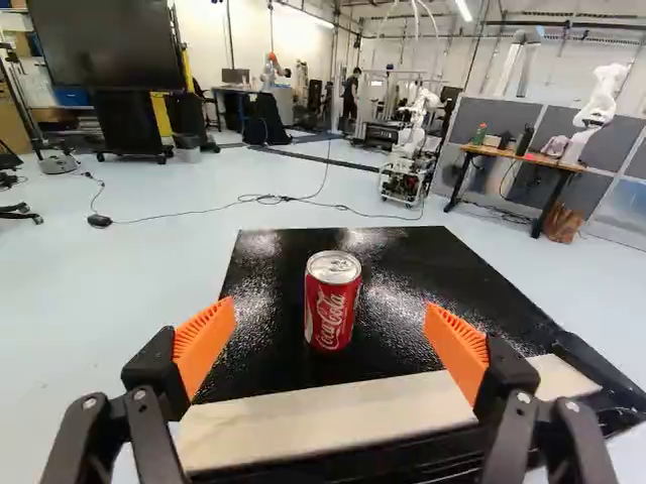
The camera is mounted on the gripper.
depth at pixel column 411, row 195	9 feet.
distance pixel column 369, row 463 to pixel column 558, row 157	11 feet.
viewer distance to pixel column 54, row 192	8 feet.
pixel column 607, row 145 vs pixel column 369, row 463 nearer	Pixel column 369, row 463.
pixel column 558, row 157 observed depth	8 feet.
Euclidean pixel column 54, row 192–pixel column 607, row 145	19 feet.
closer: pixel column 395, row 404 or pixel column 218, row 460	Pixel column 218, row 460.
pixel column 395, row 404 to pixel column 411, row 195 dist	9 feet.
